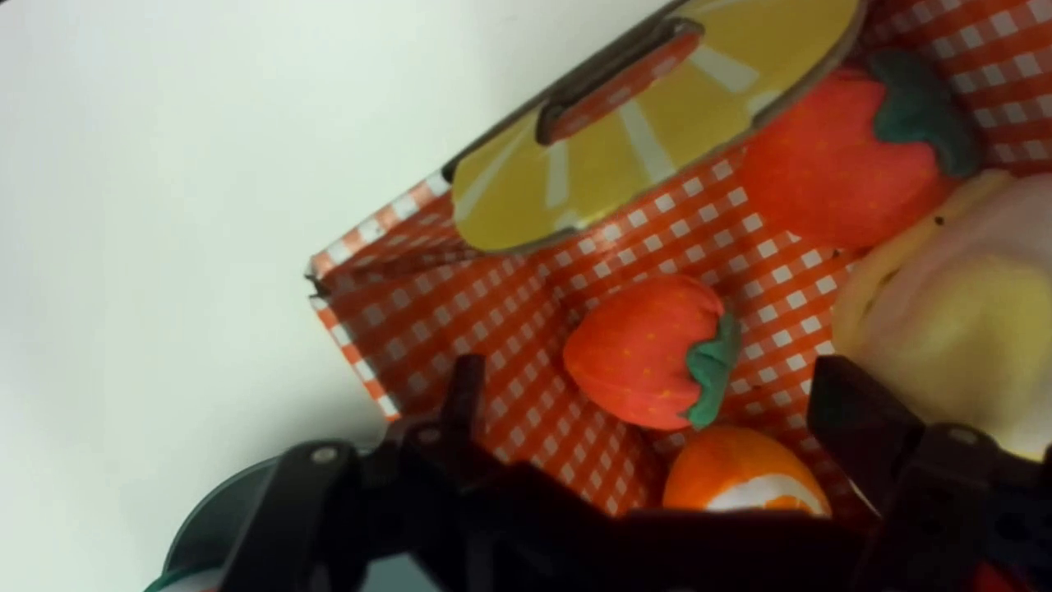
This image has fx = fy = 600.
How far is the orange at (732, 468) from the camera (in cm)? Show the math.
True size ≈ 4.5 cm
Edges: (672, 466), (811, 472)
Size in the image = √((811 − 672)² + (472 − 466)²) = 139 px
Depth = focal length × true size ÷ size in the image = 600 × 4.5 ÷ 139 = 19.4 cm
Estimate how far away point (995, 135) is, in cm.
15.2
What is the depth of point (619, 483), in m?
0.211
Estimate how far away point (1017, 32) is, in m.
0.134
